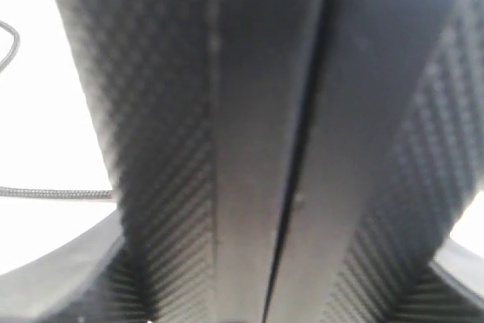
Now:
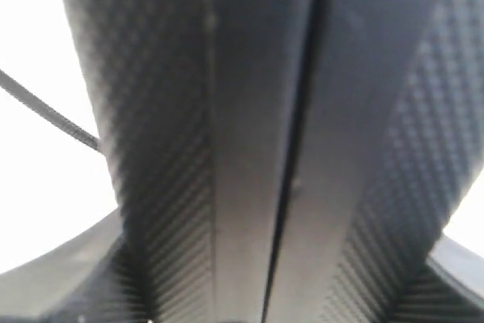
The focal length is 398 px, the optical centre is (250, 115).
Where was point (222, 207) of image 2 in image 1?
moved
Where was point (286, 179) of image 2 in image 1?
moved
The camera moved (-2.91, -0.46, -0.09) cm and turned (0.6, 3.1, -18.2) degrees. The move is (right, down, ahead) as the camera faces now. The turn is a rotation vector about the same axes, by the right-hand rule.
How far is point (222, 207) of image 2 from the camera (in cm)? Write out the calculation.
Same point in image 1: it moved, so can't triangulate
Depth by eye ~ 6.9 cm
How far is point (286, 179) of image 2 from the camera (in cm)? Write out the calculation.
Same point in image 1: it moved, so can't triangulate
Depth by eye ~ 6.4 cm
